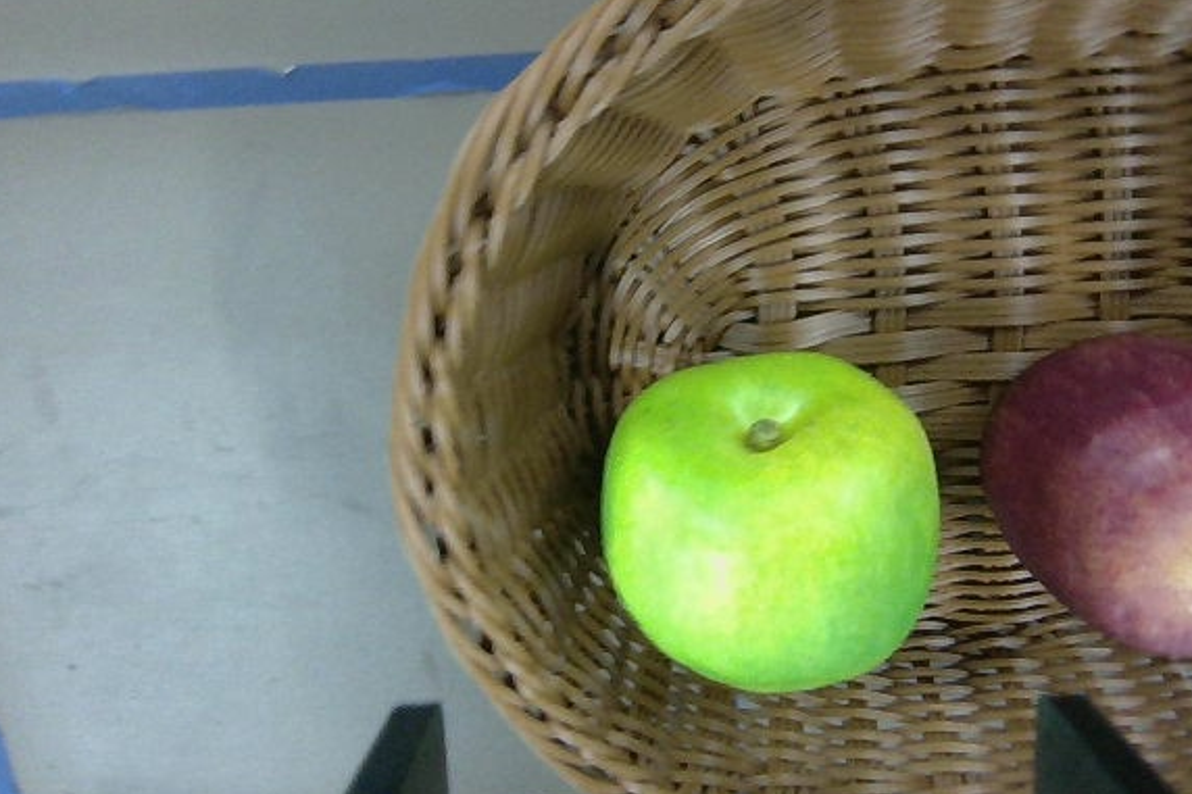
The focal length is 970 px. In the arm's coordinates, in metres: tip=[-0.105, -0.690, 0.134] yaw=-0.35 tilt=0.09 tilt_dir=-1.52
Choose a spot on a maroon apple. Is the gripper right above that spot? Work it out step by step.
Maroon apple: pixel (1155, 474)
Spot straight below the gripper: (709, 593)
Error right in the picture ≈ 0.103 m
Error up in the picture ≈ 0.019 m
Picture right, in the arm's axes = (cos(yaw), sin(yaw)) = (cos(-0.35), sin(-0.35)) = (0.939, -0.343)
Picture up, in the arm's axes = (-sin(yaw), cos(yaw)) = (0.343, 0.939)
Move = error right * picture right + error up * picture up = 0.103 * (0.939, -0.343) + 0.019 * (0.343, 0.939) = (0.103, -0.017) m
New position = tip + move = (-0.105, -0.690) + (0.103, -0.017) = (-0.002, -0.707) m
Distance to move = sqrt(0.103^2 + (-0.017)^2) = 0.104 m
Lined up (within 0.02 m)? 0.104 >= 0.02, so no
